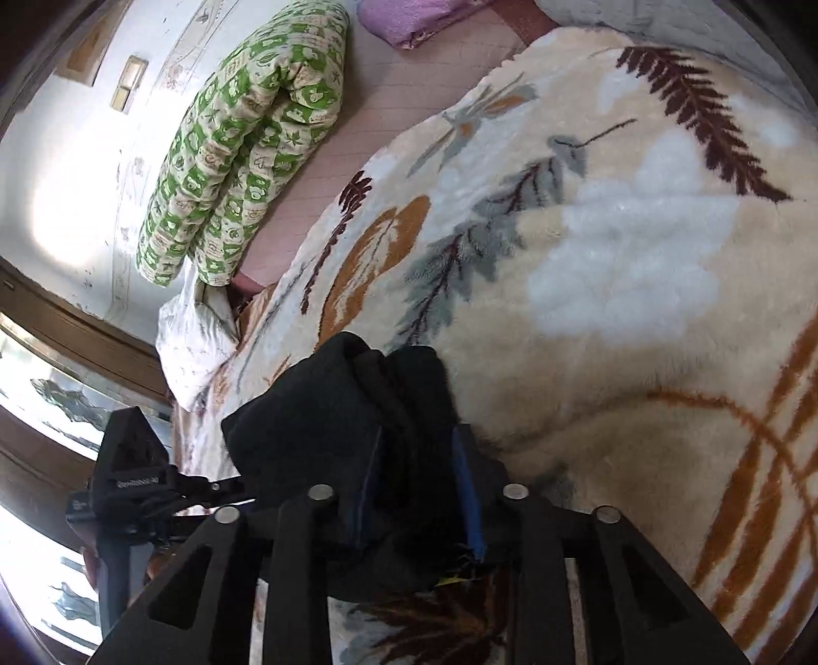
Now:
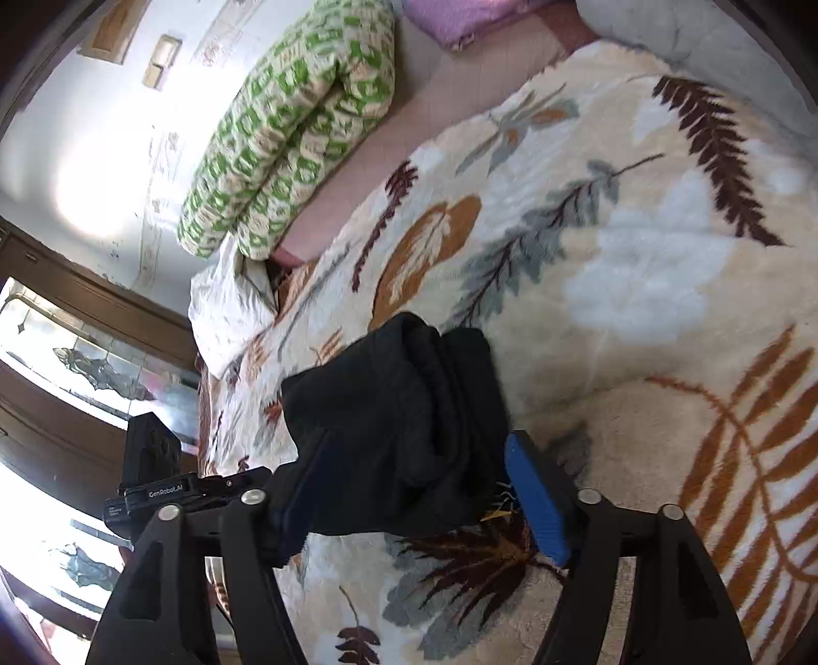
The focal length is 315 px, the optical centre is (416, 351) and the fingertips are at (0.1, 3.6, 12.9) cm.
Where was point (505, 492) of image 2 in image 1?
[463, 555]
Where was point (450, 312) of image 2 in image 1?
[394, 329]
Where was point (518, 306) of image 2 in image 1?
[471, 314]
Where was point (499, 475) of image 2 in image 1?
[456, 535]
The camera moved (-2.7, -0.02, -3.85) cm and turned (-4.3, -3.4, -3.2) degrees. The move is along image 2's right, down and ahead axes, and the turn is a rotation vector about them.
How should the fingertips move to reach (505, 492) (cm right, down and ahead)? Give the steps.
Match in image 1: (463, 555)
Lens distortion: too large to triangulate
Estimated depth ≈ 14.2 cm
Right of the camera ≈ 4.4 cm
Down from the camera ≈ 7.0 cm
From the fingertips = (right, down, depth) − fingertips = (4.4, 7.0, 14.2) − (0.1, 3.6, 12.9) = (4.3, 3.4, 1.3) cm
Between the fingers? no
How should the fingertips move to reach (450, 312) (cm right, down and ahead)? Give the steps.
Match in image 1: (394, 329)
Lens distortion: small
With the camera's turn undone = (394, 329) rotated by (4.3, 3.4, 3.2) degrees = (415, 304)
Disparity in x = 415 − 450 = -35 px
Pixels from centre = 415 − 416 = -1 px
Depth = (focal length × move right − pixels from centre × move ahead) ÷ disparity = (315 × (-2.7) − (-1) × (-3.85)) ÷ (-35) = (-850.5 − 3.85) ÷ (-35) = -854.35 ÷ (-35) = 24.4 cm
Right of the camera = (x − centre x) × depth ÷ focal length = (450 − 416) × 24.4 ÷ 315 = 2.6 cm
Down from the camera = (y − centre y) × depth ÷ focal length = (312 − 351) × 24.4 ÷ 315 = -3.0 cm
From the fingertips = (right, down, depth) − fingertips = (2.6, -3.0, 24.4) − (0.1, 3.6, 12.9) = (2.5, -6.6, 11.5) cm
Between the fingers? no
